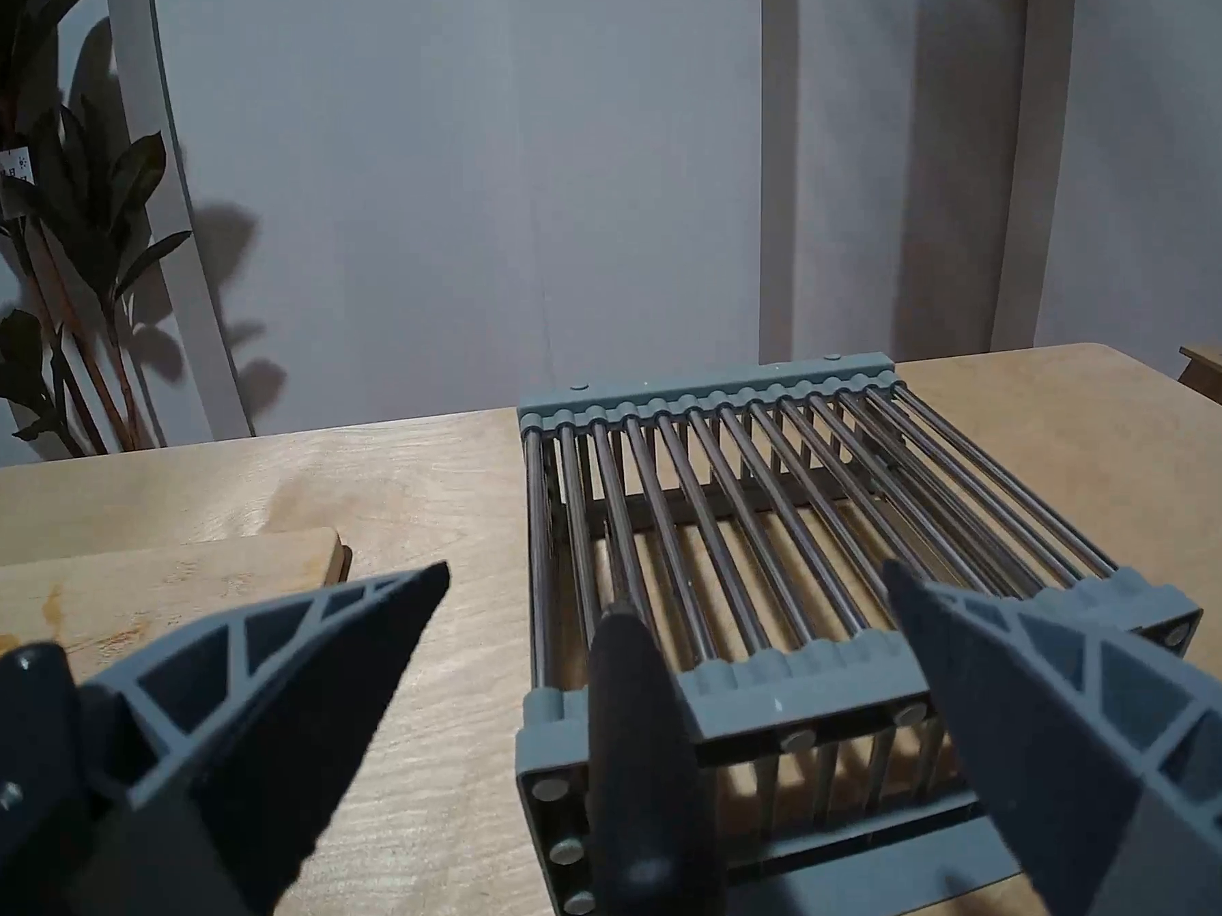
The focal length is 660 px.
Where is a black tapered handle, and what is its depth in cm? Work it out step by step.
Pixel: (644, 777)
Endpoints: (588, 769), (700, 765)
Size in the image = √((700 − 588)² + (769 − 765)²) = 112 px
Actual size ≈ 2.0 cm
Depth = focal length × actual size ÷ size in the image = 660 × 2.0 ÷ 112 = 11.8 cm
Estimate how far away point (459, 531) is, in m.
0.398
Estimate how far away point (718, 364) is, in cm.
160.2
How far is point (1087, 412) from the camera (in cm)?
49.8
